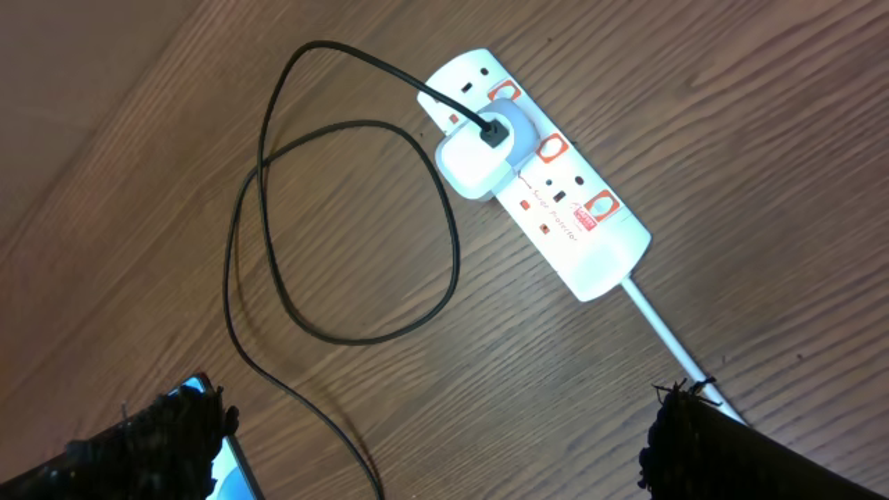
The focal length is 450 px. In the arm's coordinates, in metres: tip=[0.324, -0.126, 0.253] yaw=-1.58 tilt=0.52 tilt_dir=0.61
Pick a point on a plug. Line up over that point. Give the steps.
Plug: at (482, 157)
Going straight down, the gripper lands at: (551, 292)
Error right in the picture ≈ -0.041 m
Error up in the picture ≈ 0.094 m
Picture right, in the arm's axes = (cos(yaw), sin(yaw)) = (cos(-1.58), sin(-1.58)) = (-0.009, -1.000)
Picture up, in the arm's axes = (-sin(yaw), cos(yaw)) = (1.000, -0.009)
Move = error right × picture right + error up × picture up = -0.041 × (-0.009, -1.000) + 0.094 × (1.000, -0.009) = (0.094, 0.040) m
New position = tip + move = (0.324, -0.126) + (0.094, 0.040) = (0.418, -0.086) m
Length of the move = √(0.094² + 0.040²) = 0.102 m
Lined up to begin with (within 0.02 m)? 0.102 ≥ 0.02, so no
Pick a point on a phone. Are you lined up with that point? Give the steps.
Phone: at (227, 472)
Going straight down, the gripper lands at: (551, 292)
Error right in the picture ≈ -0.306 m
Error up in the picture ≈ -0.191 m
Picture right, in the arm's axes = (cos(yaw), sin(yaw)) = (cos(-1.58), sin(-1.58)) = (-0.009, -1.000)
Picture up, in the arm's axes = (-sin(yaw), cos(yaw)) = (1.000, -0.009)
Move = error right × picture right + error up × picture up = -0.306 × (-0.009, -1.000) + (-0.191) × (1.000, -0.009) = (-0.188, 0.308) m
New position = tip + move = (0.324, -0.126) + (-0.188, 0.308) = (0.136, 0.182) m
Length of the move = √((-0.188)² + 0.308²) = 0.361 m
Lined up (within 0.02 m)? 0.361 ≥ 0.02, so no
